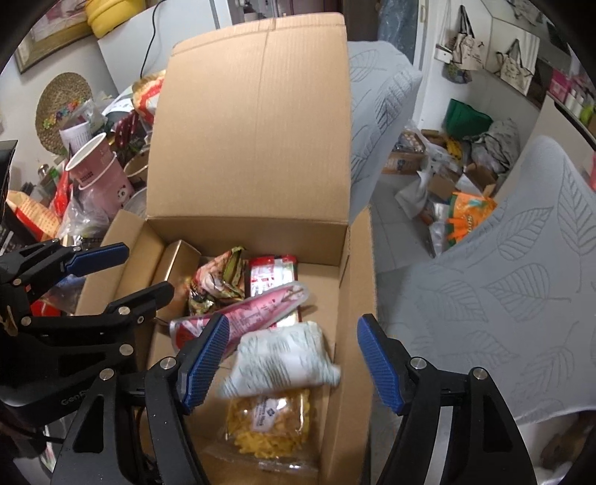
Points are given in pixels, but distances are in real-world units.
Query: How far off is point (108, 168) from point (237, 257)? A rough figure will do. Don't use digits.
Result: Two hundred fifty-nine millimetres.
Query: How far off is point (202, 438) from point (307, 428)? A rough figure will do. Don't use digits.
Result: One hundred twenty-seven millimetres.
Query: How far off is point (338, 409) from point (268, 266)? A rough figure will do. Don't use digits.
Result: One hundred seventy-six millimetres.
Query: Depth check: is point (108, 168) in front of point (202, 438) from the camera's point of view? Yes or no?
Result: No.
Query: What's the depth to point (307, 428)? A rough figure will do. Don't use digits.
Result: One hundred sixty-three millimetres.
Query: Camera distance of point (237, 257)? A rough figure will do. Don't use digits.
Result: Two hundred forty-five millimetres.
Query: Which lies at the greater depth: point (458, 390) or point (338, 409)?
Result: Point (338, 409).
